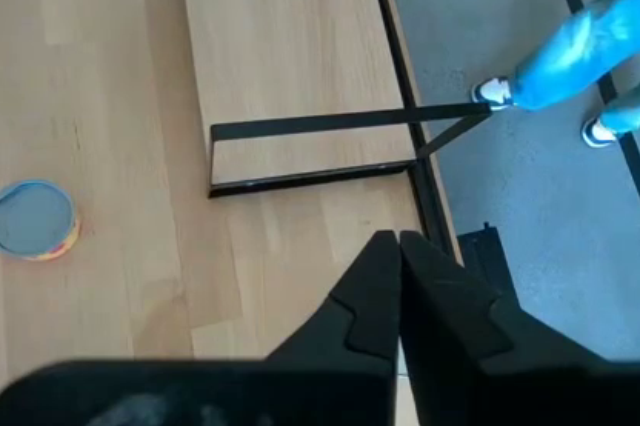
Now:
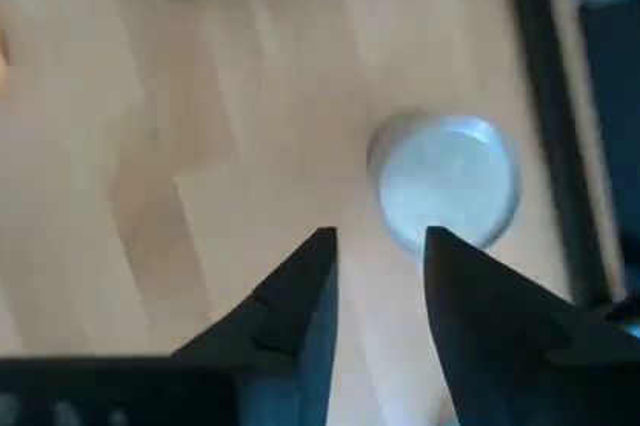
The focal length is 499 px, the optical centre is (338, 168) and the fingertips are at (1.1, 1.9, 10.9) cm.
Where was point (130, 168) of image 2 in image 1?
[157, 324]
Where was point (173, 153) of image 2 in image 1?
[193, 314]
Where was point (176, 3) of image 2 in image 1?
[213, 210]
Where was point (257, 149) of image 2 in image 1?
[257, 315]
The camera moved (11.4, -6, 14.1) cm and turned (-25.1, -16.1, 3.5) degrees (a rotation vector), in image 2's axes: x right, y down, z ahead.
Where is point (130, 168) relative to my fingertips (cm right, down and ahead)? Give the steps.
In image 1: (157, 324)
Lens distortion: small
With the camera's turn undone = (157, 324) rotated by (25.1, 16.1, -3.5) degrees = (313, 102)
Parallax in x = 313 - 130 = 183 px
Pixels from centre = 313 - 338 = -25 px
Depth = (focal length · move right - pixels from centre · move ahead) / parallax = (499 · 11.4 - (-25) · 14.1) / 183 = (5688.6 - (-352.5)) / 183 = 6041.1 / 183 = 33.0 cm
Right of the camera = (x - centre x) · depth / focal length = (130 - 338) · 33.0 / 499 = -13.8 cm
Down from the camera = (y - centre y) · depth / focal length = (168 - 168) · 33.0 / 499 = 0.0 cm
Offset = (right, down, depth) - fingertips = (-13.8, 0.0, 33.0) - (1.1, 1.9, 10.9) = (-14.9, -1.9, 22.1) cm
Is that point where the fingertips would close? no
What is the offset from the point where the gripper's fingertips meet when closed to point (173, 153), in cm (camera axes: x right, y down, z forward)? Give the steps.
In image 1: (193, 314)
Lens distortion: small
With the camera's turn undone = (193, 314) rotated by (25.1, 16.1, -3.5) degrees = (343, 92)
Parallax in x = 343 - 173 = 170 px
Pixels from centre = 343 - 338 = 5 px
Depth = (focal length · move right - pixels from centre · move ahead) / parallax = (499 · 11.4 - 5 · 14.1) / 170 = (5688.6 - 70.5) / 170 = 5618.1 / 170 = 33.0 cm
Right of the camera = (x - centre x) · depth / focal length = (173 - 338) · 33.0 / 499 = -10.9 cm
Down from the camera = (y - centre y) · depth / focal length = (153 - 168) · 33.0 / 499 = -1.0 cm
Offset = (right, down, depth) - fingertips = (-10.9, -1.0, 33.0) - (1.1, 1.9, 10.9) = (-12.0, -2.9, 22.1) cm
Is that point where the fingertips would close? no
